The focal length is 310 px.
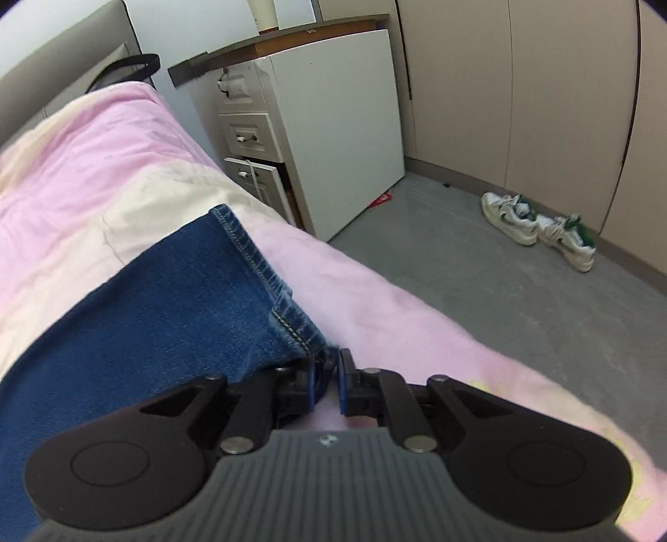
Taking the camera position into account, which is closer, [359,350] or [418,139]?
[359,350]

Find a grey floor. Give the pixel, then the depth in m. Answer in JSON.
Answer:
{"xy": [500, 313], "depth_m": 0.793}

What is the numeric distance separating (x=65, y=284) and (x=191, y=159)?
25.4cm

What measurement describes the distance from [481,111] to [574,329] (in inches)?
31.13

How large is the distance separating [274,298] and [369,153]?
3.421ft

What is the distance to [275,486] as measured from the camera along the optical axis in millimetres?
44

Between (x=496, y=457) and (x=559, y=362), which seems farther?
(x=559, y=362)

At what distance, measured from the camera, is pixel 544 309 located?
29.99 inches

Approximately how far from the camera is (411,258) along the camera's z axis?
1002 mm

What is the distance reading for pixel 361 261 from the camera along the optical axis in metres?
1.038

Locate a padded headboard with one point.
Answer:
(63, 63)

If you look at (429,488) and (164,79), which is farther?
(164,79)

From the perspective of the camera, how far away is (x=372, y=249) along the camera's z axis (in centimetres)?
106.5

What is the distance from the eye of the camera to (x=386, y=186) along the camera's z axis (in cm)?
125.5

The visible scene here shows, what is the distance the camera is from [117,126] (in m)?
0.388

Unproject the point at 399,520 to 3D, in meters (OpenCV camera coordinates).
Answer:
(0.011, 0.037, 0.037)

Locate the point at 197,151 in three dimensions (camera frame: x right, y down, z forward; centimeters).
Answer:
(-23.5, -22.6, 47.2)

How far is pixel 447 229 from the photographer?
1.061 meters

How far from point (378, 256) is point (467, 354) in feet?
2.936
